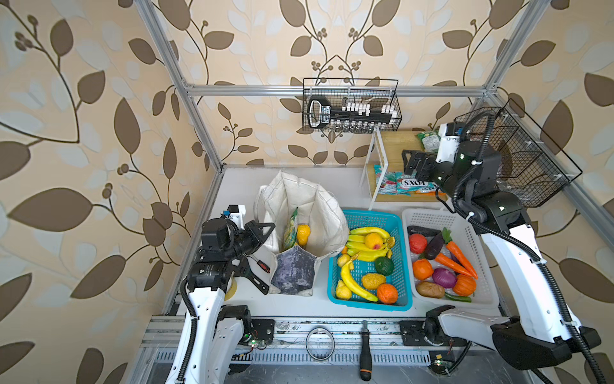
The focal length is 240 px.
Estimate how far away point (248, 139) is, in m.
1.13
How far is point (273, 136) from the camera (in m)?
1.12
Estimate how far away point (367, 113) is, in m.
0.83
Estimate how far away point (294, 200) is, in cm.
91.6
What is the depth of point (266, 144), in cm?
115.6
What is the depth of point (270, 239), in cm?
70.0
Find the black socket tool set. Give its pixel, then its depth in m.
(352, 118), 0.848 m
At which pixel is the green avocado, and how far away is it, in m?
(384, 265), 0.831 m
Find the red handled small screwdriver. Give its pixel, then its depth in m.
(260, 263), 0.892 m
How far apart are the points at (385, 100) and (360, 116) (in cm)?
20.3
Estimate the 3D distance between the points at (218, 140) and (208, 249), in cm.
74.5
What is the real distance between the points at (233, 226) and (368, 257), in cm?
51.0
